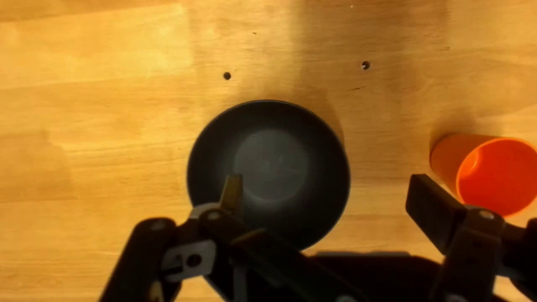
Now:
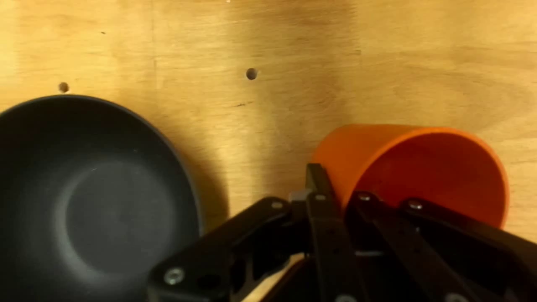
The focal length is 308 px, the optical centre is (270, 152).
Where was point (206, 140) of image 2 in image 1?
[331, 114]
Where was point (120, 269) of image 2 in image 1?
[275, 195]
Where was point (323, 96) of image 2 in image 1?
[417, 82]
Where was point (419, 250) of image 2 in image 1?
on the gripper
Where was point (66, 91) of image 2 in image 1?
[229, 79]
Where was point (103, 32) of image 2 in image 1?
[254, 33]
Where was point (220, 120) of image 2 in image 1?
[341, 99]
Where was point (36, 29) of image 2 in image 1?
[202, 30]
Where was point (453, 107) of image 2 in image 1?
[511, 90]
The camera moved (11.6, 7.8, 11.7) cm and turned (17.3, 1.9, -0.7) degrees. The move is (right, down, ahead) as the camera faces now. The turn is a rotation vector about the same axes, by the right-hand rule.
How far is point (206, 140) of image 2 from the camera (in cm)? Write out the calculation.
In image 1: (331, 114)
Lens distortion: small
With the camera's turn undone = (331, 114) rotated by (-17.3, -1.9, 0.7) degrees = (321, 208)
Shift in x = 321 − 206 = 115 px
Pixels from centre = 321 − 270 = 51 px
Depth = (focal length × move right − pixels from centre × move ahead) / shift = (308 × 11.6 − 51 × 11.7) / 115 = (3572.8 − 596.7) / 115 = 2976.1 / 115 = 25.9 cm
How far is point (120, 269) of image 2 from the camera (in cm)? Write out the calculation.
In image 1: (275, 195)
Lens distortion: small
With the camera's turn undone = (275, 195) rotated by (-17.3, -1.9, 0.7) degrees = (264, 297)
Shift in x = 264 − 120 = 144 px
Pixels from centre = 264 − 270 = -6 px
Depth = (focal length × move right − pixels from centre × move ahead) / shift = (308 × 11.6 − (-6) × 11.7) / 144 = (3572.8 − (-70.2)) / 144 = 3643 / 144 = 25.3 cm
